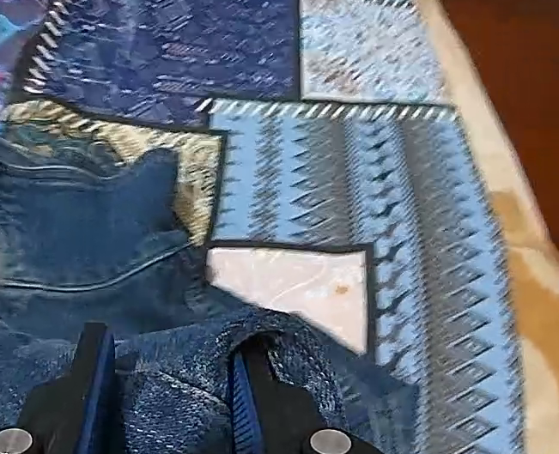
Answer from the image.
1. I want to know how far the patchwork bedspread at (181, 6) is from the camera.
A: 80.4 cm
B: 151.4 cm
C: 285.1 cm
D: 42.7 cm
D
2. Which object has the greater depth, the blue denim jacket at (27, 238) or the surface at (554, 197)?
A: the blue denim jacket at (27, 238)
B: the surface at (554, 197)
B
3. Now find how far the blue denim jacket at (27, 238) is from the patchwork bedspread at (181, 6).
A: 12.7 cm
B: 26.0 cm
B
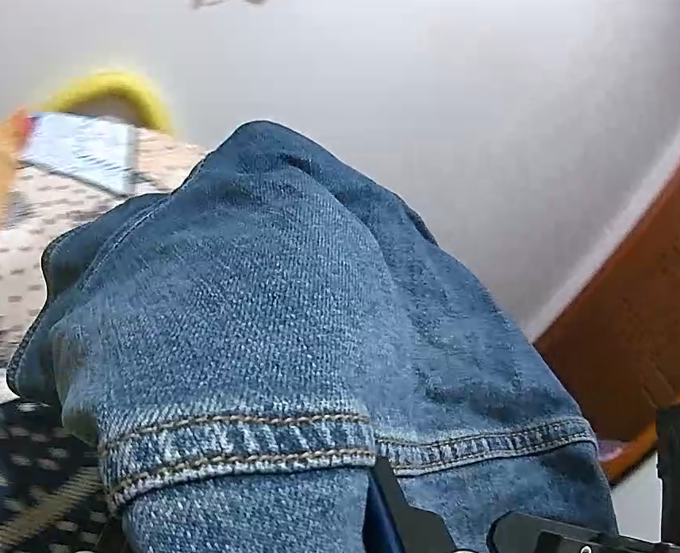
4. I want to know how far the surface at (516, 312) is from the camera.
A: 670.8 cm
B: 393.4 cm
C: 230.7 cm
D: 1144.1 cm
C
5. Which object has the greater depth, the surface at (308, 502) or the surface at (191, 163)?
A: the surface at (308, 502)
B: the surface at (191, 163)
B
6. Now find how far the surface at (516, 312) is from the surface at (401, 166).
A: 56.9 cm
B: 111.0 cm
B
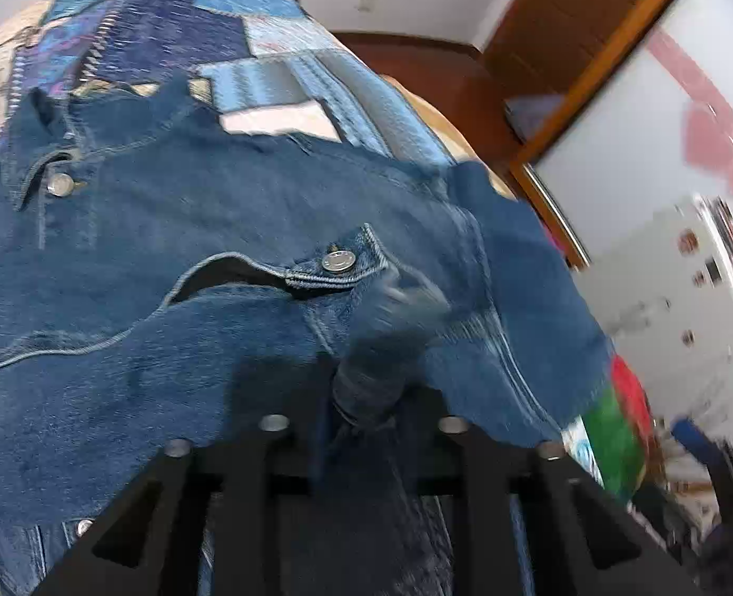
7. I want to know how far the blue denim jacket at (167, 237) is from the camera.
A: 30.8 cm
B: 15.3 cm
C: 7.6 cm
B
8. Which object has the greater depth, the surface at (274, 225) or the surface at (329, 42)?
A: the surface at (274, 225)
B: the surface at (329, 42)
B
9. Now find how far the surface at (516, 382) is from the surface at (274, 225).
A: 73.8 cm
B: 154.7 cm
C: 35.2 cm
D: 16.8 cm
D
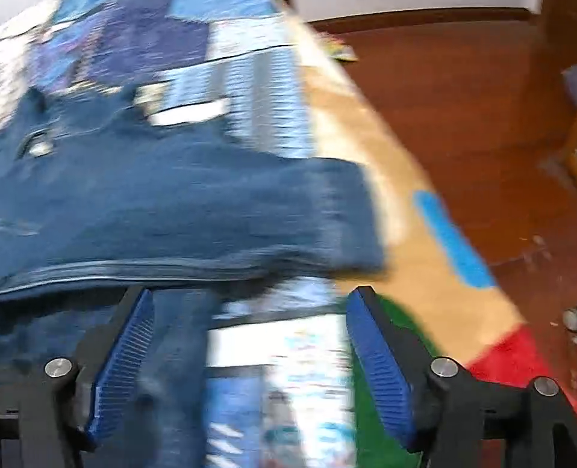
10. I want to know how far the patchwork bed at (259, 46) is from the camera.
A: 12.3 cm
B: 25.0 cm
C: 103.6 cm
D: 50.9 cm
D
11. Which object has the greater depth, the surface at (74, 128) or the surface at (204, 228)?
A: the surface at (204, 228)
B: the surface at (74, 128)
B
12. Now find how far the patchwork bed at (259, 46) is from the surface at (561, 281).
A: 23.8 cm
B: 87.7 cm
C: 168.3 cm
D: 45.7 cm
B
